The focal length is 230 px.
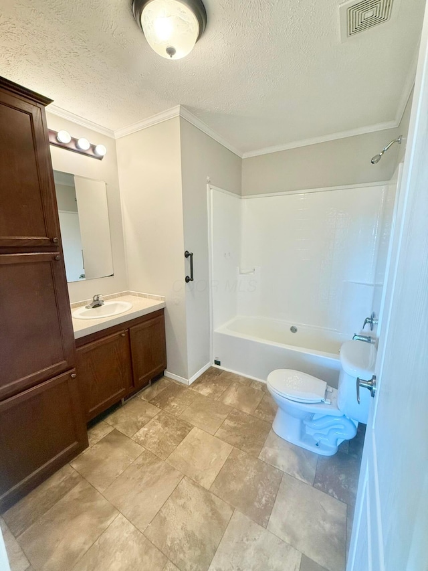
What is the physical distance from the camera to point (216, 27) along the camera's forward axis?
3.89 ft

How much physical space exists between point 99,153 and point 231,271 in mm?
1860

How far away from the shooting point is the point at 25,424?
1310mm

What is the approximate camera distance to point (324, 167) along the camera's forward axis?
2463 mm

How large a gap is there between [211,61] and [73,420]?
2.46 m

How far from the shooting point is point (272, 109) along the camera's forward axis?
1898 mm

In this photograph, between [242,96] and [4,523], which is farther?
[242,96]

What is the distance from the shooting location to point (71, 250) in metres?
2.10

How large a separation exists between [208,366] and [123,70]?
266cm

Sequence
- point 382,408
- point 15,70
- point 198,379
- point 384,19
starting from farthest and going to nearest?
point 198,379 > point 15,70 > point 384,19 > point 382,408

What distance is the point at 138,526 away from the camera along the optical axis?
121cm

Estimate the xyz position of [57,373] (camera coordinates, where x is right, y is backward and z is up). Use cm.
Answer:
(-97, -143, -55)

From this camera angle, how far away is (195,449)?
5.41 ft

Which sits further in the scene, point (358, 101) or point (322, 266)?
point (322, 266)

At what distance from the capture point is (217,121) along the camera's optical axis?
2.11 meters

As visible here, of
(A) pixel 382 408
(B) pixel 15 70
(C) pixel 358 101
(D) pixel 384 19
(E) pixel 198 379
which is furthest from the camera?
(E) pixel 198 379

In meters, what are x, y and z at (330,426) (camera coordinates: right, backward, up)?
(0.81, -1.60, -0.98)

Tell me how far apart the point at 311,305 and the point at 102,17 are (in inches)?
111

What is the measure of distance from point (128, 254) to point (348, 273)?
2.40 meters

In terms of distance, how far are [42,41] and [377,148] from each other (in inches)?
105

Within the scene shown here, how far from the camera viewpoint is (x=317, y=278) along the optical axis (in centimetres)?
267

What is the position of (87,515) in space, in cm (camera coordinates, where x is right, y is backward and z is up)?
(-68, -125, -125)

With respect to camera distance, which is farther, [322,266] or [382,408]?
[322,266]
